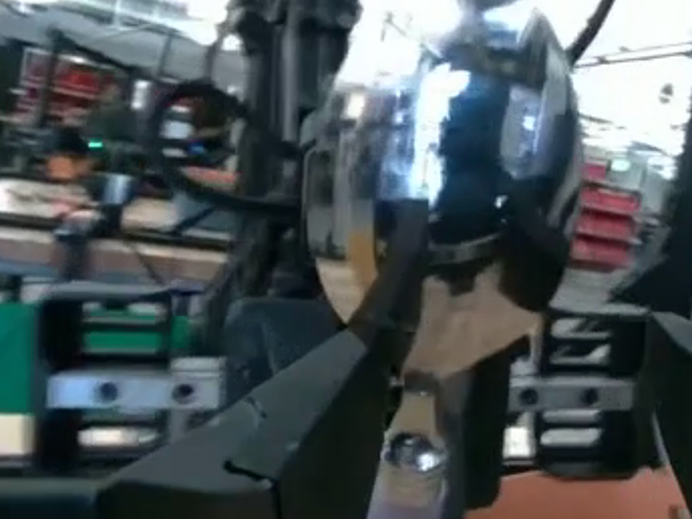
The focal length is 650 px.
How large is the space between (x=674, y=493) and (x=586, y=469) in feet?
1.003

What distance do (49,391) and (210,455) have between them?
0.475 feet

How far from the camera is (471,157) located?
126mm

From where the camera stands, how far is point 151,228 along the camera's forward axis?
65.67 inches

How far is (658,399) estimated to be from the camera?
3.66 inches

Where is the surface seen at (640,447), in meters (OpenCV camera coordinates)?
(0.097, 0.062, 0.204)

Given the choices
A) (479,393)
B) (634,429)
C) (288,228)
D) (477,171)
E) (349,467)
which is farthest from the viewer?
(288,228)

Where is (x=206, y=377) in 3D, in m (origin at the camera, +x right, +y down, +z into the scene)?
(-0.038, 0.033, 0.197)

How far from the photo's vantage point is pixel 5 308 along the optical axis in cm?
132.1

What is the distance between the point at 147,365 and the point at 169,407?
16 millimetres

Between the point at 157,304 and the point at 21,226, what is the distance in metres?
1.467

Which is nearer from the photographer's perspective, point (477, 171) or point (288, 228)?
point (477, 171)

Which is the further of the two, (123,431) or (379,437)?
(123,431)

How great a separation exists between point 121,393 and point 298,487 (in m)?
0.142

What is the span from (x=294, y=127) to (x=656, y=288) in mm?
347

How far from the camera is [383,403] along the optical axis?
9.8 cm

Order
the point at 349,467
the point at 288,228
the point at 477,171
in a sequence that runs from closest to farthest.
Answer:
the point at 349,467
the point at 477,171
the point at 288,228

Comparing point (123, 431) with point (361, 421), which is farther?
point (123, 431)

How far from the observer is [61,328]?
19.7 centimetres

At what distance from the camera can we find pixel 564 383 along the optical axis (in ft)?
0.669

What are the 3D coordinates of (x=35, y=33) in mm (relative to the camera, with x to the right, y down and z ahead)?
(-2184, -1629, 5043)

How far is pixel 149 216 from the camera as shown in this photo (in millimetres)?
1808

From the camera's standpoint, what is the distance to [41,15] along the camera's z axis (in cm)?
502.4
